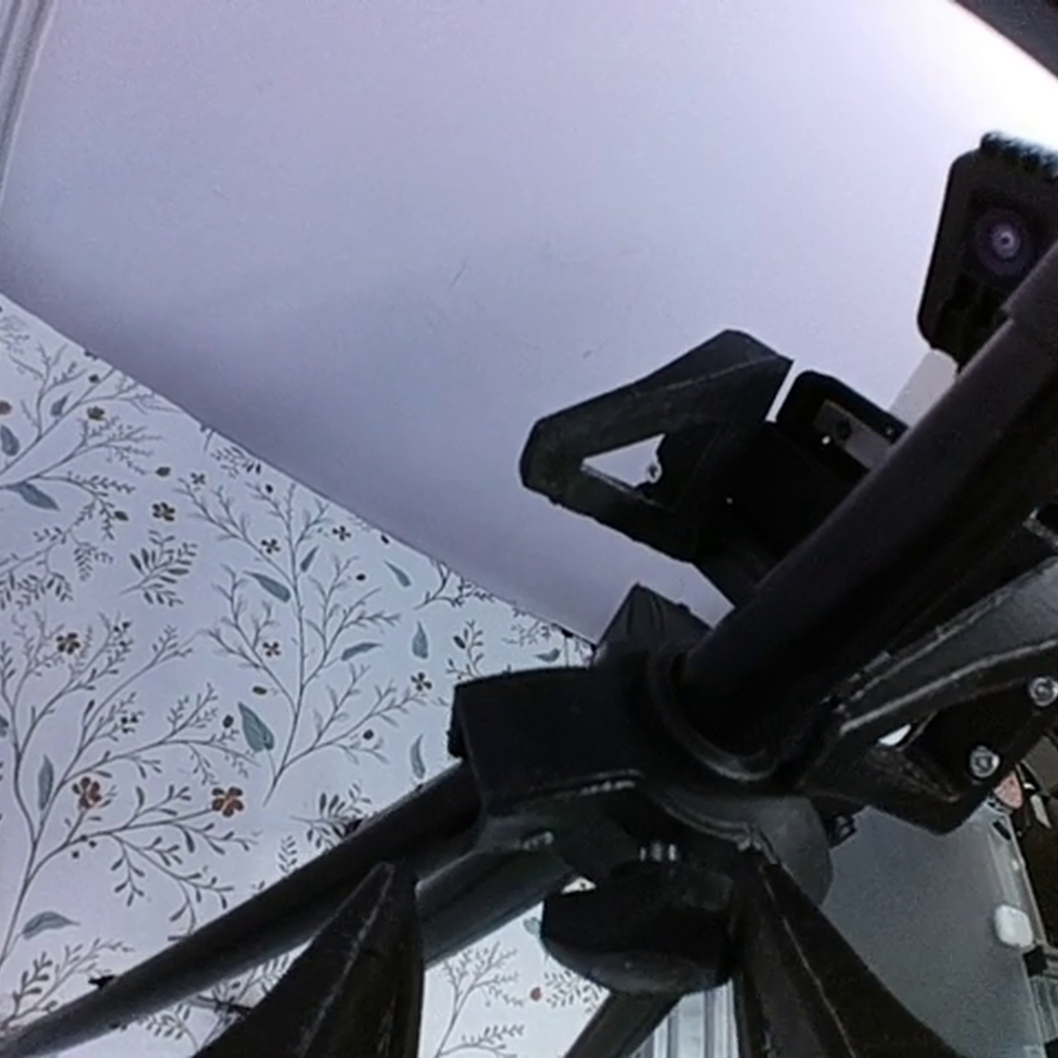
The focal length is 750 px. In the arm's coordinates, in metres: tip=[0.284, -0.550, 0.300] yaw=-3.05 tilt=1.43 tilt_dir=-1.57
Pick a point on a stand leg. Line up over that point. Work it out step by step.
Stand leg: pixel (417, 836)
Spot straight below the gripper: (577, 899)
Error right in the picture: about -0.018 m
Error up in the picture: about 0.013 m
Picture right, in the arm's axes = (cos(yaw), sin(yaw)) = (cos(-3.05), sin(-3.05)) = (-0.996, -0.091)
Picture up, in the arm's axes = (-sin(yaw), cos(yaw)) = (0.091, -0.996)
Move = error right * picture right + error up * picture up = -0.018 * (-0.996, -0.091) + 0.013 * (0.091, -0.996) = (0.019, -0.011) m
Goal = tip + move = (0.284, -0.550) + (0.019, -0.011) = (0.303, -0.561) m
Distance to move = sqrt(0.019^2 + (-0.011)^2) = 0.022 m
Lined up before the move (within 0.02 m)? 0.022 >= 0.02, so no
